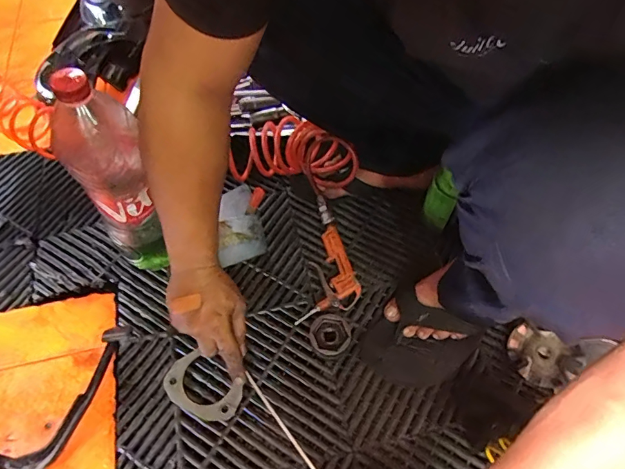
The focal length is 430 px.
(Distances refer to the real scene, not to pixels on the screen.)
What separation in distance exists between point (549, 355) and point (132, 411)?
54.2 cm

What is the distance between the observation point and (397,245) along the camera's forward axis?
26.82 inches

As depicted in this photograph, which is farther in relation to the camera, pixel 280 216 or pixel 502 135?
pixel 280 216

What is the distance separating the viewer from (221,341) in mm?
490

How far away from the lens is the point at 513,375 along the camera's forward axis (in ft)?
1.860

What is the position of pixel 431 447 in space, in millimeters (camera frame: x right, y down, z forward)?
(143, 257, 524)

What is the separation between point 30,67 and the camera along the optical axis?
37.40 inches

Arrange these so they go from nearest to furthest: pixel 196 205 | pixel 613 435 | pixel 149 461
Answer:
pixel 613 435
pixel 196 205
pixel 149 461

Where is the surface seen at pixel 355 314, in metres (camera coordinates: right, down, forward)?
(0.062, 0.113, 0.619)

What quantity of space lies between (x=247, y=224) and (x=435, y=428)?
35.1 cm

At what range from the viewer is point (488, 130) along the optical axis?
23.4 cm

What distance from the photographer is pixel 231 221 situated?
22.74 inches

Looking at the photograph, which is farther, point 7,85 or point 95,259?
point 7,85

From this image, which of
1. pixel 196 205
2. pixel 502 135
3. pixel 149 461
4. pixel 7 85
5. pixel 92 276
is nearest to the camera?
pixel 502 135

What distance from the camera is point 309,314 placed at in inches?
23.74

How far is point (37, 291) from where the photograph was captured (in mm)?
644

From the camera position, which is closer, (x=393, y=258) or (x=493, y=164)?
(x=493, y=164)

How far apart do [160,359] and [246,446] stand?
0.165 m

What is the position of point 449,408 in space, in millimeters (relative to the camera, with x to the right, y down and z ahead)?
(172, 219, 546)

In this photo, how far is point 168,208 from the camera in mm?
440

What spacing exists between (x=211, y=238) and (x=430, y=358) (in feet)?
1.073

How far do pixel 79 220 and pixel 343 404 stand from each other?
0.500m

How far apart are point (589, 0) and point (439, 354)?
0.458 metres
